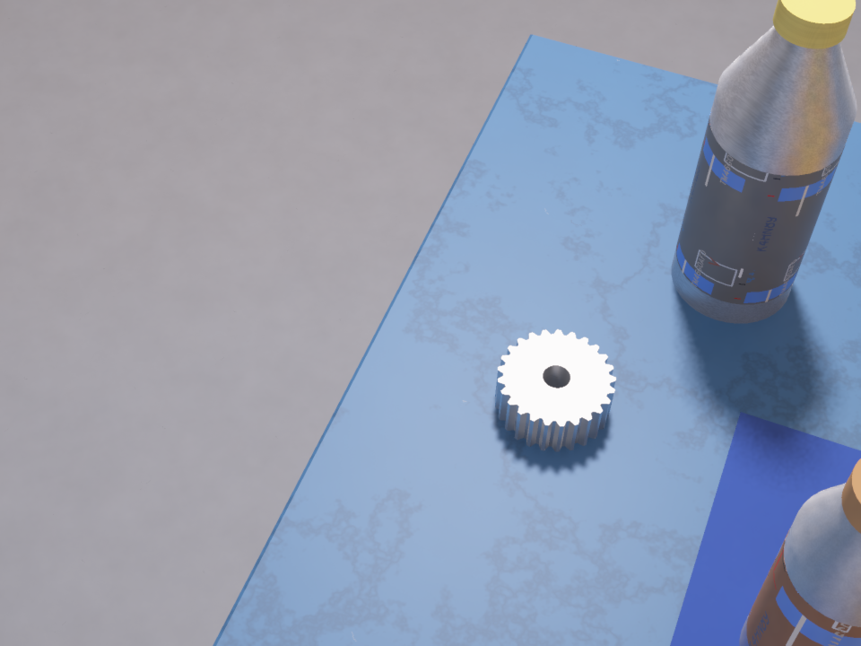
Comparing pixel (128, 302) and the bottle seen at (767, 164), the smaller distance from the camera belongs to the bottle seen at (767, 164).
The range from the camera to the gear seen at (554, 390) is 23.9 inches.
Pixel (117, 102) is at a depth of 79.3 inches.
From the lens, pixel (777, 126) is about 22.0 inches away.
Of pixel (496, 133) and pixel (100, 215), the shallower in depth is pixel (496, 133).
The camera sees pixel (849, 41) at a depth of 84.1 inches.
